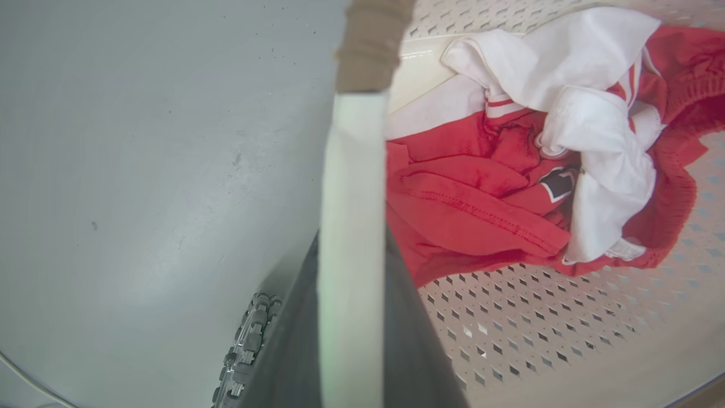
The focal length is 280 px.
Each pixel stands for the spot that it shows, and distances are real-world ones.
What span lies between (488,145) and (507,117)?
0.026m

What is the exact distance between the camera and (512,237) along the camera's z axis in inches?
8.32

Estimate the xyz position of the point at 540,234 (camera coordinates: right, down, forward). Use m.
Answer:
(0.135, 0.029, 0.208)

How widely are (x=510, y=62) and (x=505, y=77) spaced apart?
13 mm

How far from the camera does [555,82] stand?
0.198 m

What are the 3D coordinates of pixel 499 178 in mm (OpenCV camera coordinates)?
(110, -14, 220)

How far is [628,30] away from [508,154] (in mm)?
113

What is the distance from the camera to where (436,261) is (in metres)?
0.240

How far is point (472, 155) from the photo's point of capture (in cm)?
22.7

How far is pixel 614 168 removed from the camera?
187 mm

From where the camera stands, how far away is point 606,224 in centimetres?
20.4

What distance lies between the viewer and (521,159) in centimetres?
22.1

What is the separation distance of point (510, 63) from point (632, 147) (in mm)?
104

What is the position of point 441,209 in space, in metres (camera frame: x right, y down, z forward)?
(0.063, 0.012, 0.220)

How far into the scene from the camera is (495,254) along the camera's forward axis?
227mm

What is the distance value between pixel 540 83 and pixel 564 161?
0.063 meters

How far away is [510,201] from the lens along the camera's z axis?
216mm

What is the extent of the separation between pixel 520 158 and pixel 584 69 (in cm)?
7.4
